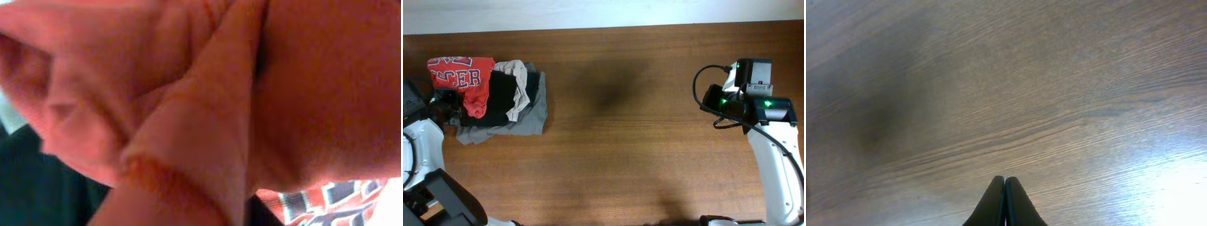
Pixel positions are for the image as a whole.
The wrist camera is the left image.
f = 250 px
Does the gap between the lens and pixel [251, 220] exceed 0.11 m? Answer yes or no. no
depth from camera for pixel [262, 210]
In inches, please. The distance between the lens and pixel [262, 210] is 2.8 in.
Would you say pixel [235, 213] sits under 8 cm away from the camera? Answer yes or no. yes
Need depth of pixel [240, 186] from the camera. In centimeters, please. From where the picture was taken, pixel [240, 186] is about 6.1 cm away.
